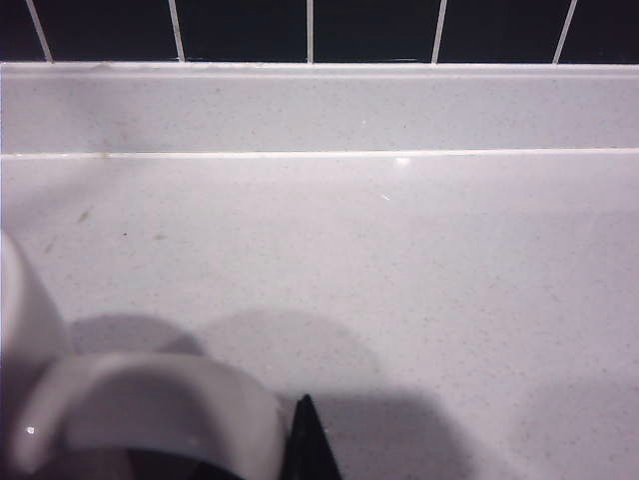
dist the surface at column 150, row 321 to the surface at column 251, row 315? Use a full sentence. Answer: The estimated distance from the surface at column 251, row 315 to the surface at column 150, row 321 is 0.042 m.
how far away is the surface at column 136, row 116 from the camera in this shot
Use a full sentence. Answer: Looking through the camera, the surface at column 136, row 116 is about 0.279 m away.
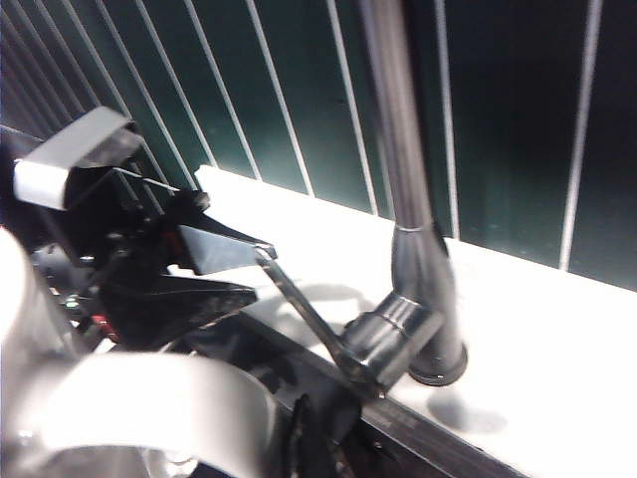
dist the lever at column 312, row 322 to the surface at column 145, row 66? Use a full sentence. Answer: The estimated distance from the surface at column 145, row 66 to the lever at column 312, row 322 is 0.376 m.
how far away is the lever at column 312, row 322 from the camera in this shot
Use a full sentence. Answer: Looking through the camera, the lever at column 312, row 322 is about 0.269 m away.
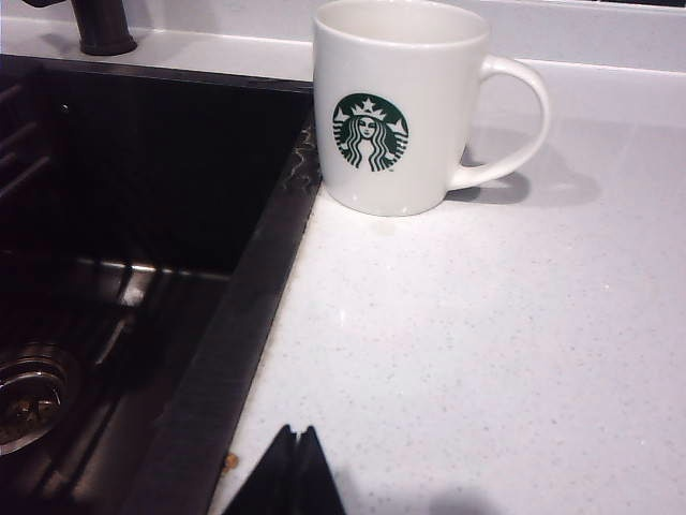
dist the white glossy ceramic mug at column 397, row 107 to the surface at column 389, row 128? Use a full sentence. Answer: The estimated distance from the surface at column 389, row 128 to the white glossy ceramic mug at column 397, row 107 is 0.011 m.
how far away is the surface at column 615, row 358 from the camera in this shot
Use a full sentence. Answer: Looking through the camera, the surface at column 615, row 358 is about 0.197 m away.
